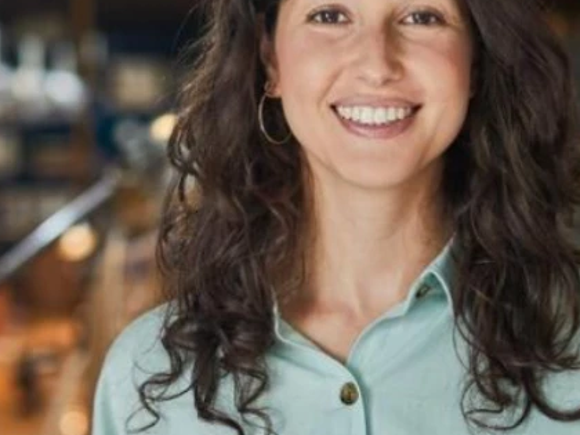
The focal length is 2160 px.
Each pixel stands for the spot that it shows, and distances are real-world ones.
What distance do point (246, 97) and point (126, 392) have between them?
294mm

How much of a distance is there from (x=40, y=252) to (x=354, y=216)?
194 centimetres

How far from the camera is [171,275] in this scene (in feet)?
6.55

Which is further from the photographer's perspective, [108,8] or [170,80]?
[108,8]

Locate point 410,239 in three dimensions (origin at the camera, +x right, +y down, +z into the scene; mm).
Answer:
(106, 19, 1896)

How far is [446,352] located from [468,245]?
0.34 ft

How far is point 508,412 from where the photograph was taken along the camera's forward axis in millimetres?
1805

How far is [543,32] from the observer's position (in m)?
1.87

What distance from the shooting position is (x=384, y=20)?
5.91 ft

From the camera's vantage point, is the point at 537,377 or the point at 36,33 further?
the point at 36,33

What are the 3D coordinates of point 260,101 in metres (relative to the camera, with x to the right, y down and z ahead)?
(-0.03, -0.11, 1.97)

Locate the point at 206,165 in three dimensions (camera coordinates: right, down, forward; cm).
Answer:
(-8, -5, 197)

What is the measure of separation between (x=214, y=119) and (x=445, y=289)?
0.28 metres

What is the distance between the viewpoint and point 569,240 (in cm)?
193

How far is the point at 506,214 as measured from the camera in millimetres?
1904

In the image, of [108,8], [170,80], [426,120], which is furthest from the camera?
[108,8]

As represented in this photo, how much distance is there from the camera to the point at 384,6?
1.80m

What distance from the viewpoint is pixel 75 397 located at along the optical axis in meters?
4.96

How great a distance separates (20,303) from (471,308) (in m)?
7.41

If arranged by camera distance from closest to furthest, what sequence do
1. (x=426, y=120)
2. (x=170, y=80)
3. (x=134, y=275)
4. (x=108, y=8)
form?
(x=426, y=120)
(x=170, y=80)
(x=134, y=275)
(x=108, y=8)

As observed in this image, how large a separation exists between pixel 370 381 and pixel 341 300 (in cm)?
10

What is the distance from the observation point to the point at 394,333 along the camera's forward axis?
1.85m

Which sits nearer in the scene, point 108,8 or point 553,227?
point 553,227
